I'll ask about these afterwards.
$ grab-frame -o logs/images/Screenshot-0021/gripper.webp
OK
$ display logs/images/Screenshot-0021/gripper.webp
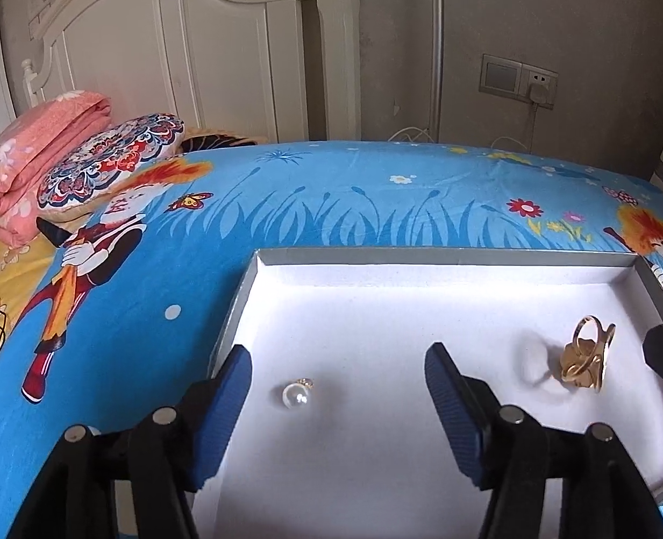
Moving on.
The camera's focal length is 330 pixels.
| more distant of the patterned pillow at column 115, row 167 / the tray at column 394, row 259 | The patterned pillow. |
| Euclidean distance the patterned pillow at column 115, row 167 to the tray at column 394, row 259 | 0.54 m. |
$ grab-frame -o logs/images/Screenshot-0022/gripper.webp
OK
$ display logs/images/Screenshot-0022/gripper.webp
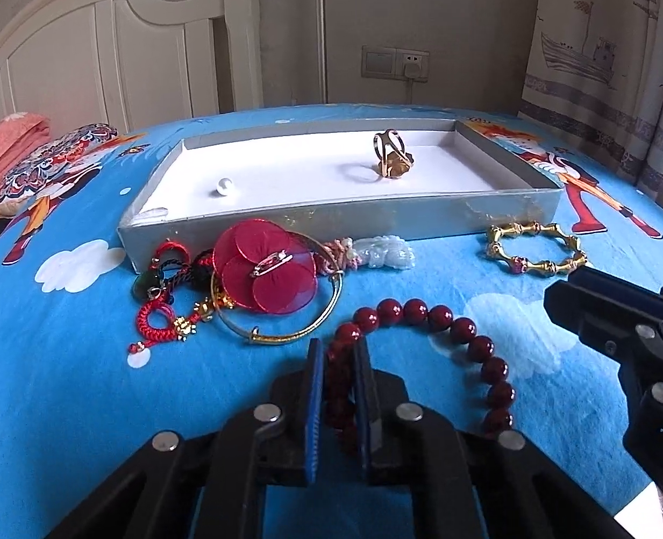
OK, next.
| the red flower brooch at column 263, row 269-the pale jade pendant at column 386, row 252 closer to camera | The red flower brooch. |
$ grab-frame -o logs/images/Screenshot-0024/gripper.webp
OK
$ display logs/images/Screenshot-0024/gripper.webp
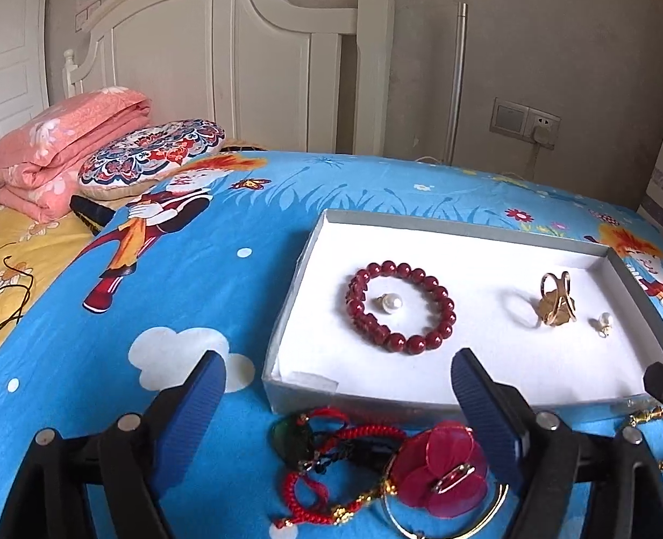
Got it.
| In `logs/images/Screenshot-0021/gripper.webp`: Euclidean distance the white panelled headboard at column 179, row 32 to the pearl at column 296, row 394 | 0.90 m. |
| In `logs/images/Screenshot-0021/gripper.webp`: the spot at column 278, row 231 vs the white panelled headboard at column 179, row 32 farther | The white panelled headboard at column 179, row 32. |
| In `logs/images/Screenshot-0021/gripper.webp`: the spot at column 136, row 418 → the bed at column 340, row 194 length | 0.25 m. |
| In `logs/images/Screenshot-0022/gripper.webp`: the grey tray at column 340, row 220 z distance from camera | 0.18 m. |
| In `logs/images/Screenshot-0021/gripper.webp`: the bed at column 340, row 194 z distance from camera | 0.30 m. |
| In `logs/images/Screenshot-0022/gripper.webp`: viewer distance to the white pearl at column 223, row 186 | 0.24 m. |
